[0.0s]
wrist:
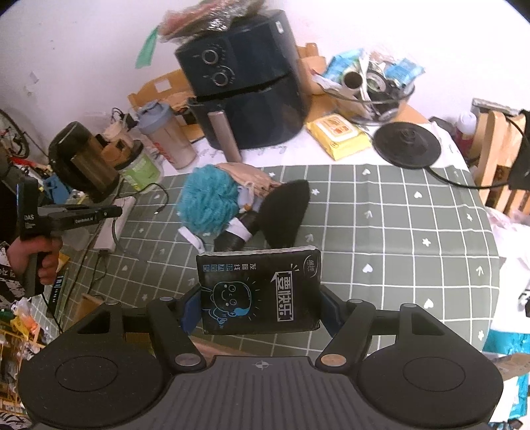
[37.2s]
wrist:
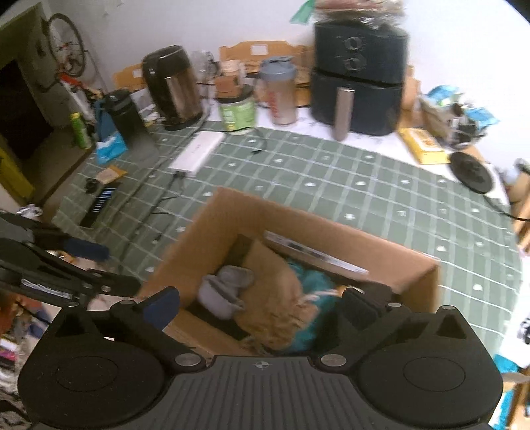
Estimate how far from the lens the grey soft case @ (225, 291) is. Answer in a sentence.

The camera is 29.1 centimetres from the grey soft case @ (225, 291).

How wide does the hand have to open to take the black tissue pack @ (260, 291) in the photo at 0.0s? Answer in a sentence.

I'd estimate 6.2 centimetres.

